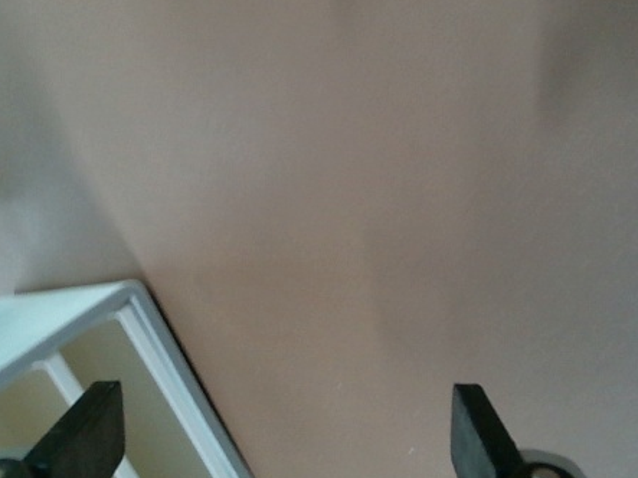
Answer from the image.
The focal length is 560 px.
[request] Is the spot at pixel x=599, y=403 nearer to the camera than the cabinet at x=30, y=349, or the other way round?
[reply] the spot at pixel x=599, y=403
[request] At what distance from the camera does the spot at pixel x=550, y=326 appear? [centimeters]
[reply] ~24.9 cm
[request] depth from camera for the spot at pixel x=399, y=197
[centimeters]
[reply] ~26.6 cm
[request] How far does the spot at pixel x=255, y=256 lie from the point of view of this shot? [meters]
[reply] ~0.361 m
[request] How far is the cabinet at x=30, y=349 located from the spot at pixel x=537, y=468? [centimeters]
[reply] ~38.5 cm
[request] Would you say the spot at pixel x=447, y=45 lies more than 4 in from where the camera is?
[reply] yep
